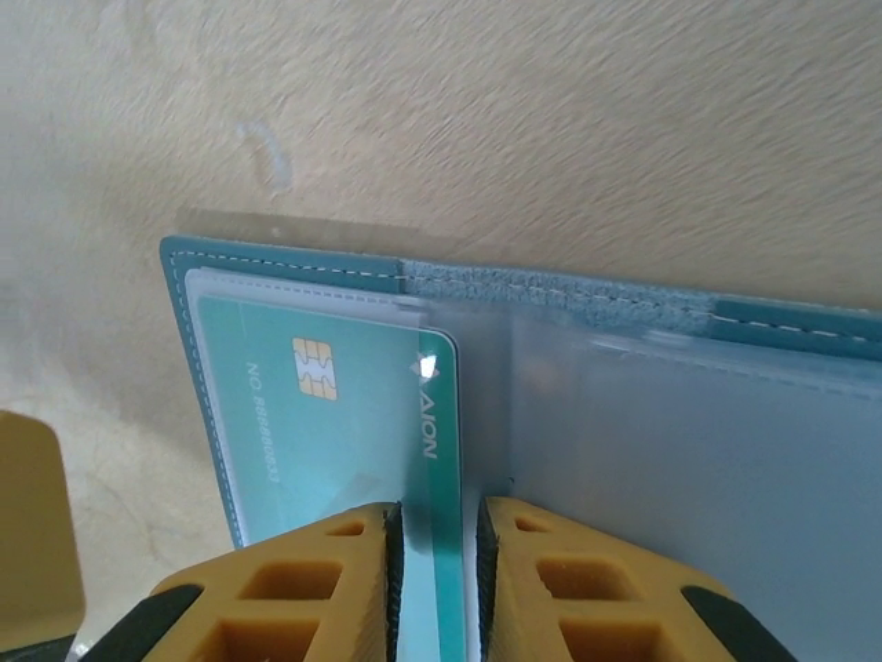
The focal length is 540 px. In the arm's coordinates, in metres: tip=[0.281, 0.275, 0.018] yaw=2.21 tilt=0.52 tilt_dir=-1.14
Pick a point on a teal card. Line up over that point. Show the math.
Teal card: at (324, 400)
Where the gripper would land: (451, 512)
Error right in the image: about -0.026 m
Error up in the image: about 0.015 m
Image right, in the arm's axes = (cos(yaw), sin(yaw)) = (cos(2.21), sin(2.21)) = (-0.597, 0.803)
Image up, in the arm's axes = (-sin(yaw), cos(yaw)) = (-0.803, -0.597)
Move = error right * image right + error up * image up = -0.026 * (-0.597, 0.803) + 0.015 * (-0.803, -0.597) = (0.003, -0.030) m
New position = tip + move = (0.281, 0.275) + (0.003, -0.030) = (0.284, 0.245) m
Distance to move = sqrt(0.003^2 + (-0.030)^2) = 0.030 m
Lined up to begin with (within 0.02 m)? 0.030 >= 0.02, so no
